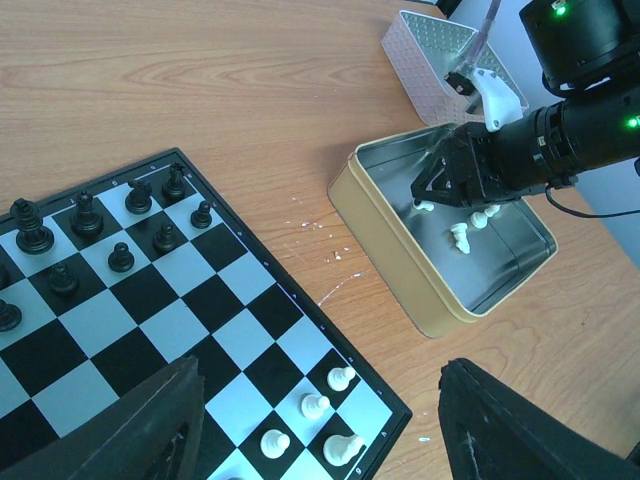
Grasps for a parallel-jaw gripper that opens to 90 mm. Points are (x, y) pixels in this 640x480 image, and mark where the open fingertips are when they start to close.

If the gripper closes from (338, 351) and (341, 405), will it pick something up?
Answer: Yes

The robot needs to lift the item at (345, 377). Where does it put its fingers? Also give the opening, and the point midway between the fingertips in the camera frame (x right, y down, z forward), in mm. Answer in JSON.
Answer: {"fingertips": [[319, 380], [357, 377]], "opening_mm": 30, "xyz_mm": [15, 97, 273]}

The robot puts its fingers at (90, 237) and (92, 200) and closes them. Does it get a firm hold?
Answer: Yes

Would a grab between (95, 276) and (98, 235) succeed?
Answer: No

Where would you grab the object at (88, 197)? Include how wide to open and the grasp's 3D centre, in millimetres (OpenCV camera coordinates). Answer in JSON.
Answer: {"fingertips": [[83, 186], [93, 253]], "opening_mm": 51, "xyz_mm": [-150, -15, 255]}

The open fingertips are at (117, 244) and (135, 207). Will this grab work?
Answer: No

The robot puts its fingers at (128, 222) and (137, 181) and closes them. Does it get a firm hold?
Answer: Yes

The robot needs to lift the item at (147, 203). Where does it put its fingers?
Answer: [[120, 213], [157, 191]]

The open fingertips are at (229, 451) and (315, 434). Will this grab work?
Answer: Yes

